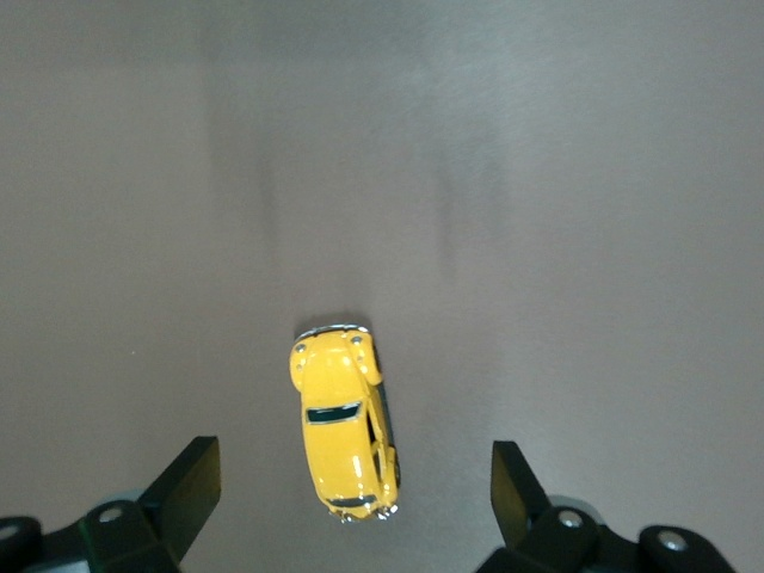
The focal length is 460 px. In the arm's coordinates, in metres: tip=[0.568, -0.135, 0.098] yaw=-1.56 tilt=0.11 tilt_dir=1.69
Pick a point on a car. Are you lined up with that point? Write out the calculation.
Car: pixel (345, 431)
Spot straight below the gripper: (388, 382)
Gap right in the image ~ -0.020 m
Gap up in the image ~ -0.019 m
Image right, in the arm's axes = (cos(yaw), sin(yaw)) = (cos(-1.56), sin(-1.56)) = (0.011, -1.000)
Image up, in the arm's axes = (-sin(yaw), cos(yaw)) = (1.000, 0.011)
Move = gap right * image right + gap up * image up = -0.020 * (0.011, -1.000) + (-0.019) * (1.000, 0.011) = (-0.019, 0.020) m
Target = tip + move = (0.568, -0.135) + (-0.019, 0.020) = (0.549, -0.115) m
Length of the move = sqrt((-0.019)**2 + 0.020**2) = 0.028 m
Lined up (within 0.02 m)? 0.028 >= 0.02, so no
